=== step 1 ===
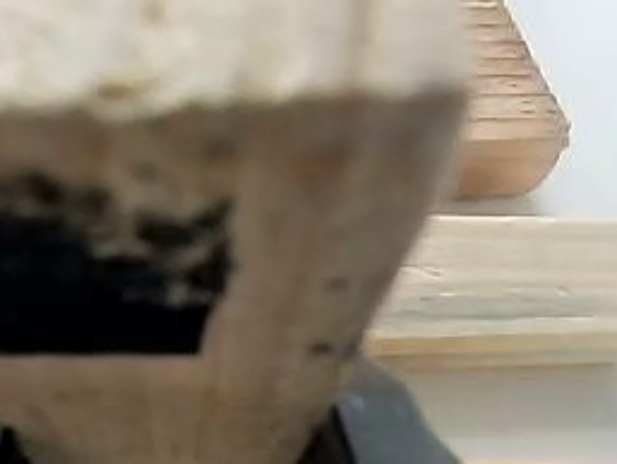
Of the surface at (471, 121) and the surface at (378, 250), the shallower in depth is the surface at (378, 250).
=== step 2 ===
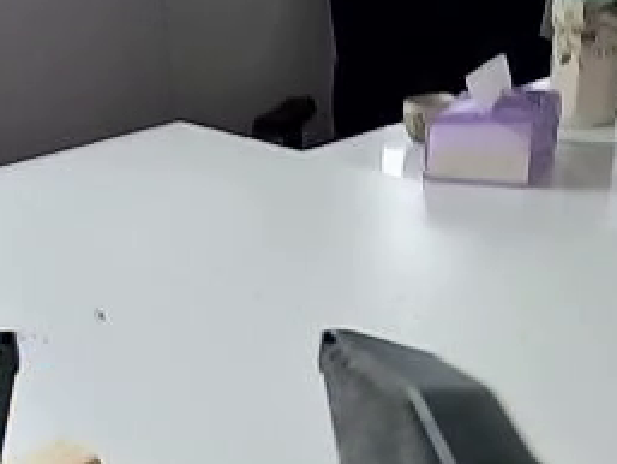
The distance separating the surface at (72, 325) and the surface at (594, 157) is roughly 52.9 centimeters.
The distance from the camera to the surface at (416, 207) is 67.5 centimeters.
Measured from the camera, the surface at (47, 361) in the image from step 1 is 5.1 centimeters away.
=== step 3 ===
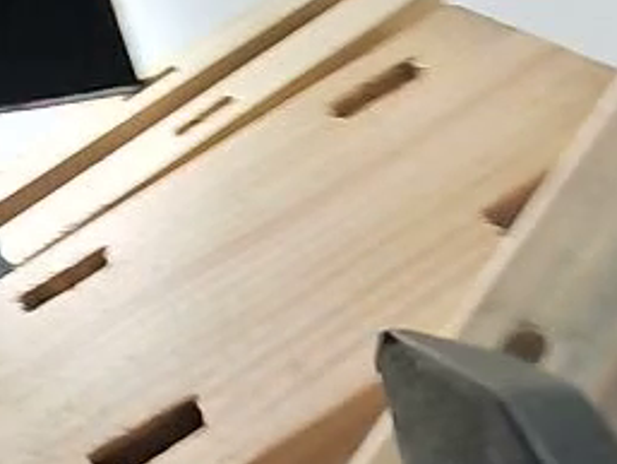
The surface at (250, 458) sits 17.2 centimeters from the camera.
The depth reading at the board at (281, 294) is 21.0 centimeters.
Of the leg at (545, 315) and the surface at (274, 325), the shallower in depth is the leg at (545, 315).
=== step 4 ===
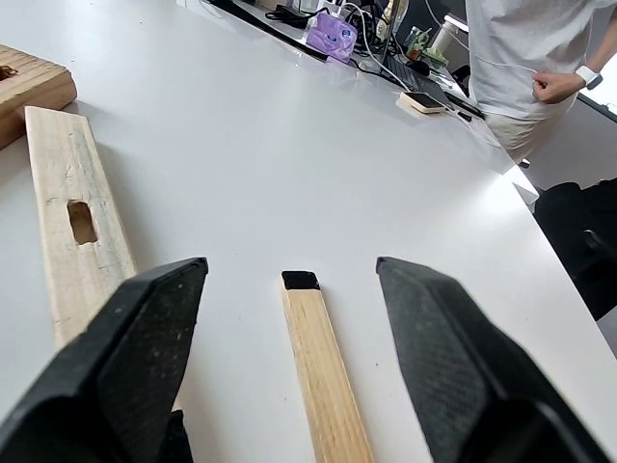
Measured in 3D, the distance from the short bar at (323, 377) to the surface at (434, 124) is 61.5 centimeters.
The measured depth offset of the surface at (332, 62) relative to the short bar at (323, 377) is 46.8 centimeters.
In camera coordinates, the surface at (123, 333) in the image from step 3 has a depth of 21.5 centimeters.
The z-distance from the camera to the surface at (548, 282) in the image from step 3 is 17.5 centimeters.
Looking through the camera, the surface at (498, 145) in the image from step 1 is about 19.6 centimeters away.
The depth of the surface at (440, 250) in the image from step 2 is 58.5 centimeters.
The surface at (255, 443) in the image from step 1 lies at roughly 6.7 centimeters from the camera.
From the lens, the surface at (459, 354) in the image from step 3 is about 8.6 centimeters away.
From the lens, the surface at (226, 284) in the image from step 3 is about 21.9 centimeters away.
